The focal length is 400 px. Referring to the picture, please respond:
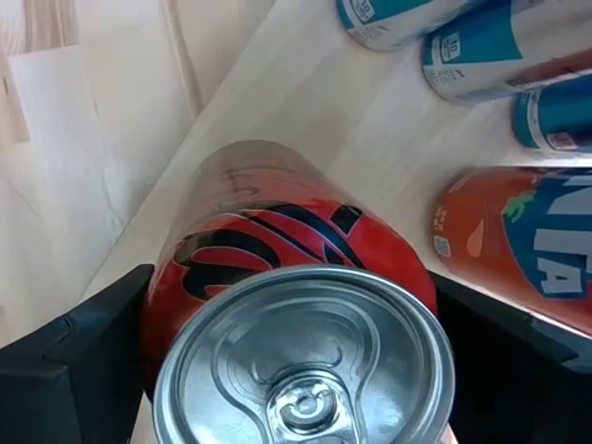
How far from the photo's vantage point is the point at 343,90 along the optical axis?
21.4 centimetres

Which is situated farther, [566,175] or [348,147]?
[348,147]

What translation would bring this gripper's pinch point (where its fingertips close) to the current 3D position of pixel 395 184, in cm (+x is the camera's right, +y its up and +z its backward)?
(5.5, 3.8, -11.8)

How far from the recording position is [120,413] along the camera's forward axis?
0.243 ft

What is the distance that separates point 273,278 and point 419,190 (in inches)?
7.11

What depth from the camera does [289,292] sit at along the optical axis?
0.229 feet

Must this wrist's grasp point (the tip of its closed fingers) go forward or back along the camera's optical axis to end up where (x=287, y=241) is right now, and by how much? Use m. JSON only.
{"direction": "back", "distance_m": 0.036}

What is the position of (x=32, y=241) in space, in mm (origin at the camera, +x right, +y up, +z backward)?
(-159, -12, -226)

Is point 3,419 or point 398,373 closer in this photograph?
point 3,419

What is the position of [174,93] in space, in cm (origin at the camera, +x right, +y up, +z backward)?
(-7.4, 7.8, -23.5)

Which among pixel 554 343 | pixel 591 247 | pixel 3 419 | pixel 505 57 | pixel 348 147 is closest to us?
pixel 3 419

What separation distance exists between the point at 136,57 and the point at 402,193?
0.569 ft

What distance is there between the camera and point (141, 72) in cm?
22.9

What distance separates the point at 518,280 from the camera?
0.558 feet

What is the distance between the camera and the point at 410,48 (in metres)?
0.219

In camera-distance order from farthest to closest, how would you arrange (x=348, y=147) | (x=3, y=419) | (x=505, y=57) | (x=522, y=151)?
(x=522, y=151)
(x=348, y=147)
(x=505, y=57)
(x=3, y=419)

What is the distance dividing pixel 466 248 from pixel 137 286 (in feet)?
0.528

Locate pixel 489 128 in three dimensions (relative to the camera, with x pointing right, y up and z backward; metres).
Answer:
(0.108, 0.053, -0.236)

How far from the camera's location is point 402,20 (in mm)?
173

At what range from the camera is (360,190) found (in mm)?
224

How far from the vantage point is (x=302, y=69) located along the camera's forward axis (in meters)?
0.207

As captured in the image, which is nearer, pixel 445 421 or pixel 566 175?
pixel 445 421

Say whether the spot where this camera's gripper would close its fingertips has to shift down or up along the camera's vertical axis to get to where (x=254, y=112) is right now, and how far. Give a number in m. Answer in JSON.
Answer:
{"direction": "up", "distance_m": 0.074}

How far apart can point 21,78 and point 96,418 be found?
8.93 inches

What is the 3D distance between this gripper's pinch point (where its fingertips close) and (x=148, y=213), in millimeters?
118

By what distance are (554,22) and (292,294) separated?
14.1 cm

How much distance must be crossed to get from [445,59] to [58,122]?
0.702 ft
